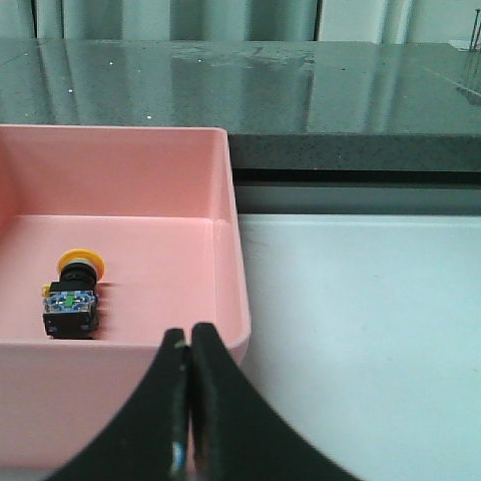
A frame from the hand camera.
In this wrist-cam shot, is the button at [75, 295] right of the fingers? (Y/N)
N.
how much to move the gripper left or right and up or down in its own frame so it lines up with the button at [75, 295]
Left: 88 millimeters and down: 105 millimeters.
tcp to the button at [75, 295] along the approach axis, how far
Around 231 millimeters.
